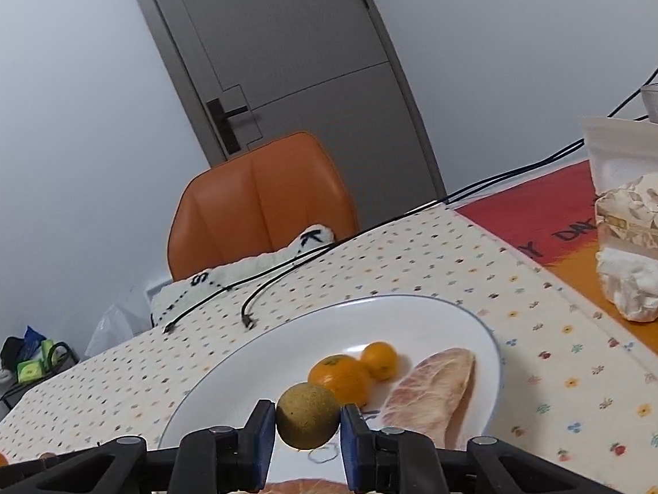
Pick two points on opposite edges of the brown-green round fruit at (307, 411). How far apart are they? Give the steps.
Real size: about 2.2 cm
Edges: (307, 383), (307, 449)
Size in pixels = 449 - 383 = 66 px
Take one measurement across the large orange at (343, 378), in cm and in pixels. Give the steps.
Real size: about 3.7 cm
Edges: (319, 361), (369, 397)
Size in pixels = sqrt((369 - 319)^2 + (397 - 361)^2) = 62 px
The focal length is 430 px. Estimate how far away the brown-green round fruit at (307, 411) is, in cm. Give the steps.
Depth = focal length * real size / size in pixels = 430 * 2.2 / 66 = 14.3 cm
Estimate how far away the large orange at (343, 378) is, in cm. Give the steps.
Depth = focal length * real size / size in pixels = 430 * 3.7 / 62 = 25.7 cm
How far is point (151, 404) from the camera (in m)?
0.384
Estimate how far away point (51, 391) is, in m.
0.537
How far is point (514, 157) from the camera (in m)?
1.092
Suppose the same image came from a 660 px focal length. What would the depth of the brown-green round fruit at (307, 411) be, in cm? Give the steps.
Depth = focal length * real size / size in pixels = 660 * 2.2 / 66 = 22.0 cm
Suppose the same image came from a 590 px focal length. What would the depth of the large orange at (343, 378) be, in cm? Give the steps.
Depth = focal length * real size / size in pixels = 590 * 3.7 / 62 = 35.2 cm
